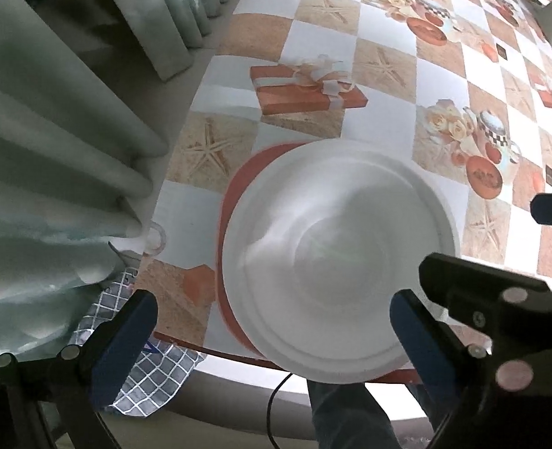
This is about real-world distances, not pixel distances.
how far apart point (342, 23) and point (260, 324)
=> 27 cm
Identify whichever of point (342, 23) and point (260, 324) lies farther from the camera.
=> Point (342, 23)
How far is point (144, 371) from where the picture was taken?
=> 54 cm
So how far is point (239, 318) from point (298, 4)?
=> 29 cm
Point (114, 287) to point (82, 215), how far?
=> 20 cm
